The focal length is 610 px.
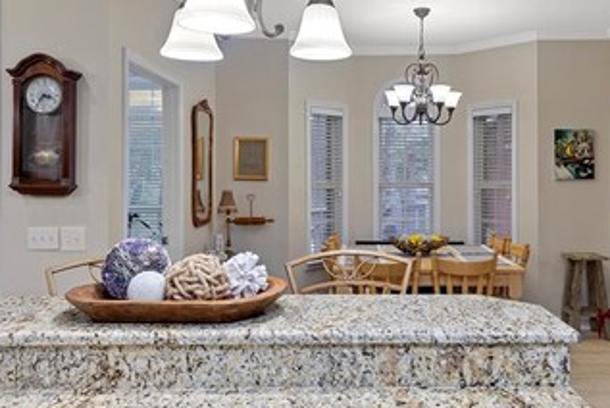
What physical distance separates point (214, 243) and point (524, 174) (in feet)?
9.18

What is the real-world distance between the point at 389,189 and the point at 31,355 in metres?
5.02

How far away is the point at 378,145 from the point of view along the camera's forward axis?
6087mm

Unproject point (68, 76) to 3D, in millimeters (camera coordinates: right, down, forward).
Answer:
(-1106, -611, 2968)

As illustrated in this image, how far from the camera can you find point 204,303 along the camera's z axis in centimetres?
135

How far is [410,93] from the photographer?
15.7 ft

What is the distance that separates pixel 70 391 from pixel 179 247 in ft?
9.83

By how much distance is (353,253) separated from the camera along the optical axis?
221 cm

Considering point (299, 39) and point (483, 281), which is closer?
point (299, 39)

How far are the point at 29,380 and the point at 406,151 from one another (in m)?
5.10

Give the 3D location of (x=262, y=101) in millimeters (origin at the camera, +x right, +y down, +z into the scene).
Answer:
(-371, -944, 5576)

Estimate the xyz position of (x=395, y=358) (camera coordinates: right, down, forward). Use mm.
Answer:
(191, 318, 1284)

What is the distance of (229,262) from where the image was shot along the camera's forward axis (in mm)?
1455

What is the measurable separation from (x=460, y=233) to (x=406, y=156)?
94 centimetres

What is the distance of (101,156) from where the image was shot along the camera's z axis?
3036 millimetres

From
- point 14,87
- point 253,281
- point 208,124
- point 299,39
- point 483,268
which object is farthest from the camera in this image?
point 208,124

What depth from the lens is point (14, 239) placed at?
3.10 metres

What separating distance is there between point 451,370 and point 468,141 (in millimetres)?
4922

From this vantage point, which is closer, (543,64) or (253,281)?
(253,281)

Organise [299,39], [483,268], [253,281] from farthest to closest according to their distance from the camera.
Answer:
[483,268] > [299,39] > [253,281]

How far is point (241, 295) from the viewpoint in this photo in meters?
1.41

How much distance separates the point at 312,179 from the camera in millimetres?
5892

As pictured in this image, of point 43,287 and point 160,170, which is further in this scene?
point 160,170
